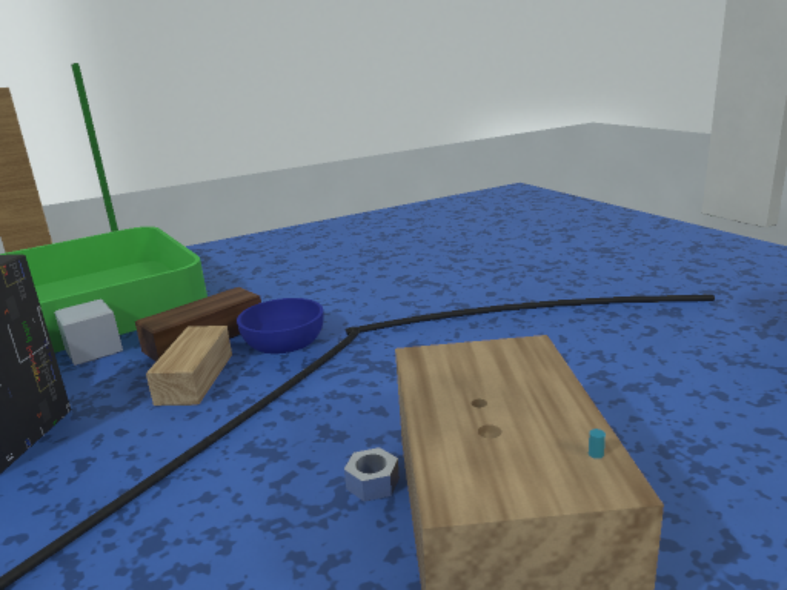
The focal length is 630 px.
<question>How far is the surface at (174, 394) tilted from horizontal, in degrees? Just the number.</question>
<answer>90</answer>
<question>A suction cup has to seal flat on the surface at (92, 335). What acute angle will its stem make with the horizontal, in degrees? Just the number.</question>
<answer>0</answer>
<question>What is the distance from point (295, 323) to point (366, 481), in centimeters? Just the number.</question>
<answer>17.7</answer>
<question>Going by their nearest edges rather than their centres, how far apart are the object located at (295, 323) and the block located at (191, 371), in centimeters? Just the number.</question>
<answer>0.8</answer>
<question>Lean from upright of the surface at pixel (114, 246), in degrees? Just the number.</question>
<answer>0</answer>
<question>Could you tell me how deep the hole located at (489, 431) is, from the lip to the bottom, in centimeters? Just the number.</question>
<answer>0.3</answer>
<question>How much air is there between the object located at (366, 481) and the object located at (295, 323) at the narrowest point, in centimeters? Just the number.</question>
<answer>12.0</answer>
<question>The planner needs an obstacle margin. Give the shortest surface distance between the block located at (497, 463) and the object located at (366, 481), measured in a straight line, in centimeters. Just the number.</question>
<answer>0.3</answer>
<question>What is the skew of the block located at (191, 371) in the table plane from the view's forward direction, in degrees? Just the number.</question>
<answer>6</answer>
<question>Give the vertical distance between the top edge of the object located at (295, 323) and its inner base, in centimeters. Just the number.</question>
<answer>1.3</answer>
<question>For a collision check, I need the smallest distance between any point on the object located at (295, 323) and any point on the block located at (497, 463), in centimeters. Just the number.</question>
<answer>11.2</answer>
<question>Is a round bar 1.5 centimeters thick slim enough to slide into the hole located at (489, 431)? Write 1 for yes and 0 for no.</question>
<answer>0</answer>
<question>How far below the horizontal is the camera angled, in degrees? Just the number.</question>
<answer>22</answer>
